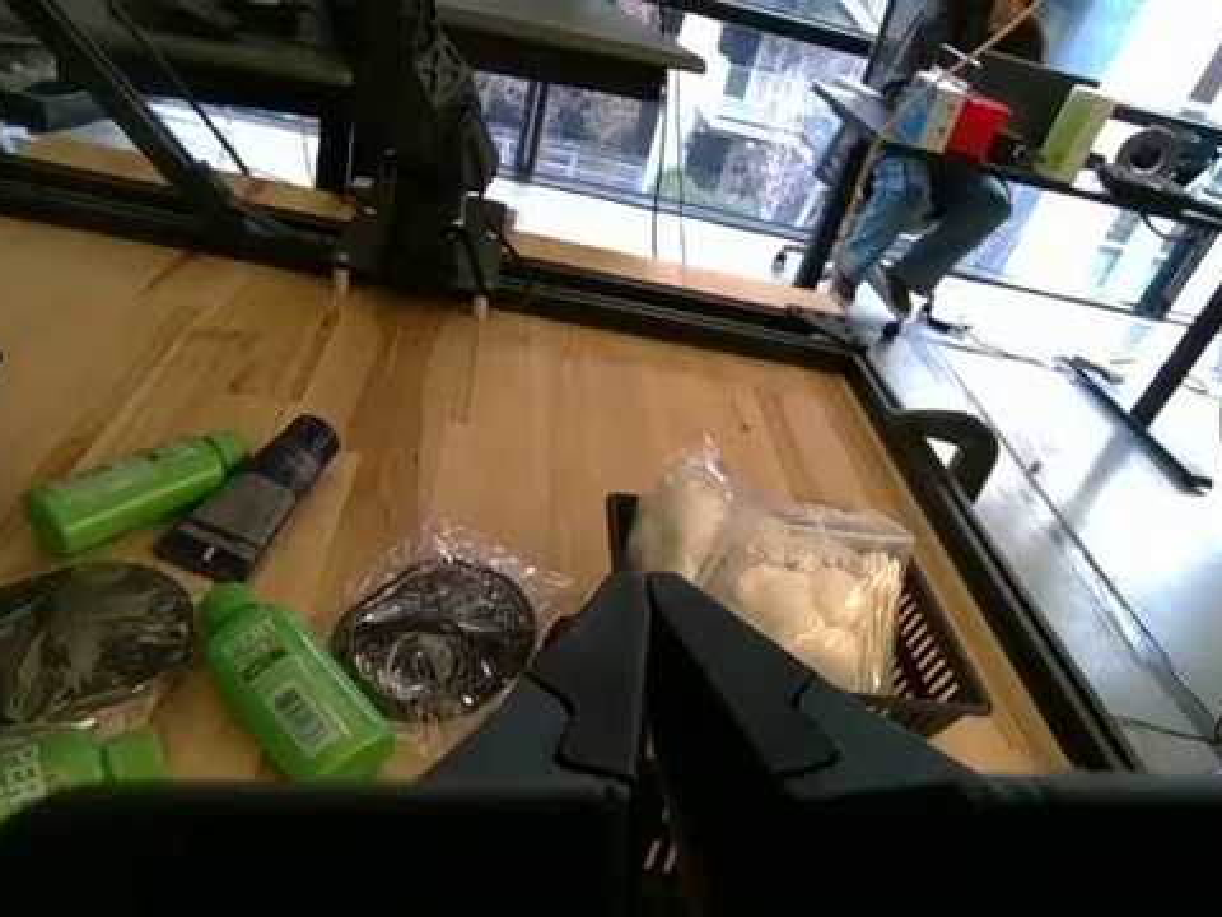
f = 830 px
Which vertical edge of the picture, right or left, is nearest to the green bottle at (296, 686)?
left
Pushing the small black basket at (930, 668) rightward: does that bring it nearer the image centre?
no
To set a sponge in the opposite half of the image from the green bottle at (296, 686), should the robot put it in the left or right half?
right
